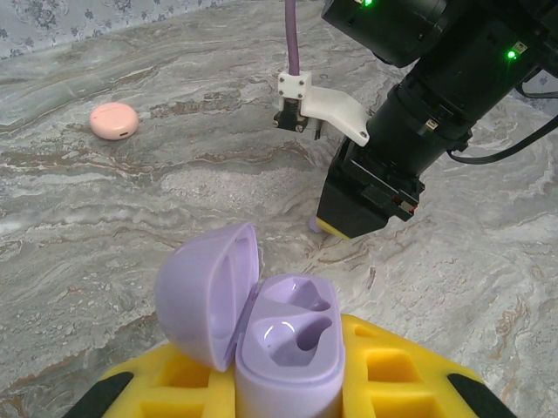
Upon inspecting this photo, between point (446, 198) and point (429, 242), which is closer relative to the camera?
point (429, 242)

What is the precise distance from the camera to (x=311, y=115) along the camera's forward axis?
23.7 centimetres

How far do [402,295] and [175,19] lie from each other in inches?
21.44

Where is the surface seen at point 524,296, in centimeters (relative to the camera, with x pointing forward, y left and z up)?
(31.7, -23.1, -8.2)

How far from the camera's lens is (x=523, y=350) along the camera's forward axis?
28.3cm

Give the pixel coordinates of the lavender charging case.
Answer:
(288, 349)

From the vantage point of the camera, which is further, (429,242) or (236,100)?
(236,100)

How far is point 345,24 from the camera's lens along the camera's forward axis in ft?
0.606

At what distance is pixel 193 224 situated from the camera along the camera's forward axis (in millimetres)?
316

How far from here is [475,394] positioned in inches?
2.14

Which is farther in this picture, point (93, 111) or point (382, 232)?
point (93, 111)

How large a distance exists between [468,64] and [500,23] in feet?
0.073

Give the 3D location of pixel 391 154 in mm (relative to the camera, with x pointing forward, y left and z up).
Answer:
(233, -78, 37)

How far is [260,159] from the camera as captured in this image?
38.1cm

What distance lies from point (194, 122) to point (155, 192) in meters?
0.115

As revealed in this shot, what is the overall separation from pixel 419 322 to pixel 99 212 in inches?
11.66

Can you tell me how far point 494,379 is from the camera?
264mm

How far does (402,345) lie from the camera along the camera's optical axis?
0.225 feet
